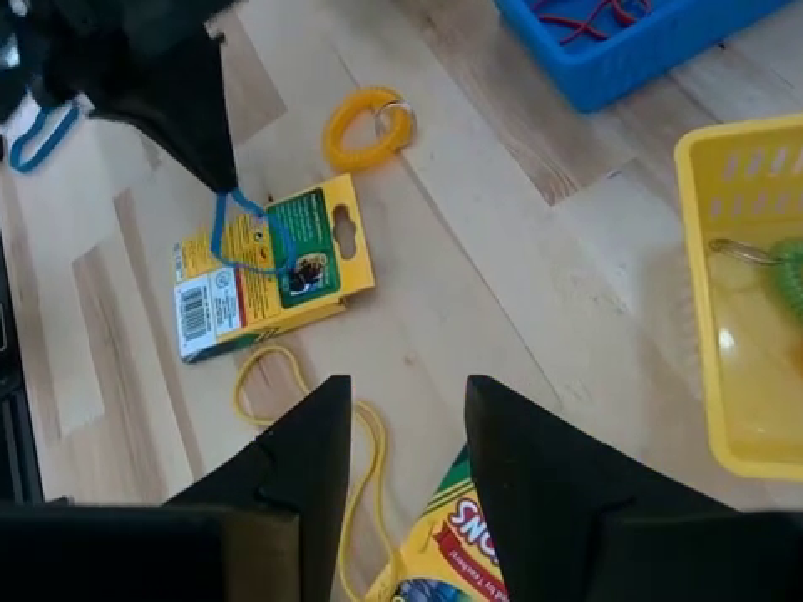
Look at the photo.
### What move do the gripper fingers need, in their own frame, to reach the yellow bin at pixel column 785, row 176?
Right by 14.1 centimeters; up by 3.1 centimeters; forward by 9.9 centimeters.

